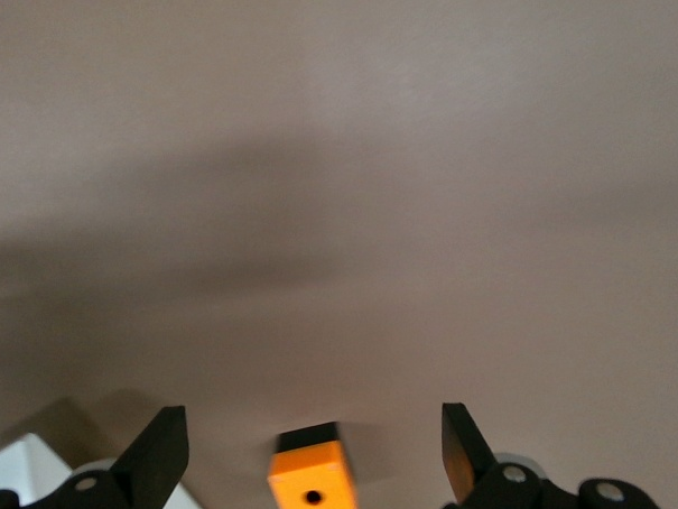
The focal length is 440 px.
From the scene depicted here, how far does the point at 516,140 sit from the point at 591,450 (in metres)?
0.382

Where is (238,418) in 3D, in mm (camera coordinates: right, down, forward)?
(-117, 190, 502)

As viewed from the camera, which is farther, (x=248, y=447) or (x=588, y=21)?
(x=248, y=447)

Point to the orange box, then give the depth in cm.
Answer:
(309, 484), 45.1 cm

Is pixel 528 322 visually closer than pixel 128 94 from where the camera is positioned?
No

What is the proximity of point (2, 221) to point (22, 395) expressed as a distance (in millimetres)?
204

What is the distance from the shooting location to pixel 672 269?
1.436 feet

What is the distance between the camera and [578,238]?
1.407 ft

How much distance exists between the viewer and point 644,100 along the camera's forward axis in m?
0.387

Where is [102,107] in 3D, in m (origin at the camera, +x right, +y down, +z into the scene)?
(-0.217, -0.135, 0.396)

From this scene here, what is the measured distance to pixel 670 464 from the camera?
1.692ft

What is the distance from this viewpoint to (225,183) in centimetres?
41.7

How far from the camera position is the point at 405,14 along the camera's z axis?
0.369 metres

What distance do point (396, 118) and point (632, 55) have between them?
214mm

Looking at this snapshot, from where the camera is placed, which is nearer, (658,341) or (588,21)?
(588,21)

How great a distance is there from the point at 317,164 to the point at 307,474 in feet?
1.036

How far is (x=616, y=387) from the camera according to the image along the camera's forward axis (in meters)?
0.483

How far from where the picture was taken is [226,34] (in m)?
0.376
